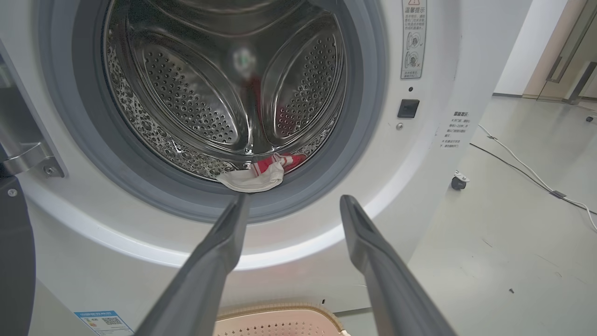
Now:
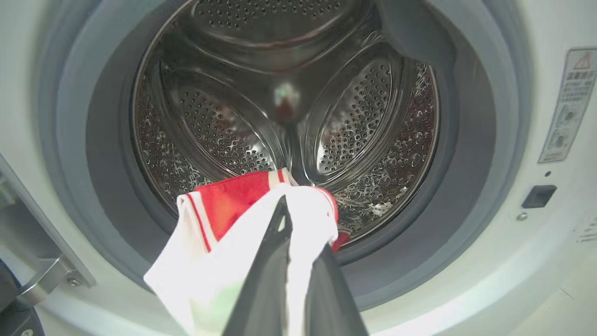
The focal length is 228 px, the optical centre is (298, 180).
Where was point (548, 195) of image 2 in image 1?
[414, 107]
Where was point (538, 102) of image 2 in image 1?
[393, 32]
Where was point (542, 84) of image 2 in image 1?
[392, 18]
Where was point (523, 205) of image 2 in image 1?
[398, 116]
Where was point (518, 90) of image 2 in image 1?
[377, 22]
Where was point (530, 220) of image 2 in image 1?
[405, 129]
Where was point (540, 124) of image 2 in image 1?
[397, 49]
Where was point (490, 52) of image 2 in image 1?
out of view
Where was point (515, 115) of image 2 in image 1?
[378, 40]
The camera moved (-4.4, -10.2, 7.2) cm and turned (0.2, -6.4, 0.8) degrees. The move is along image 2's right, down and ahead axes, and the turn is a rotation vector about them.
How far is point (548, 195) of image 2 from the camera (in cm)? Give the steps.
Same point in image 1: (414, 107)
Lens distortion: too large to triangulate
Estimated depth ≈ 18.4 cm
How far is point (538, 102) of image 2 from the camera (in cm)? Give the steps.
Same point in image 1: (393, 32)
Lens distortion: too large to triangulate
Estimated depth ≈ 14.9 cm
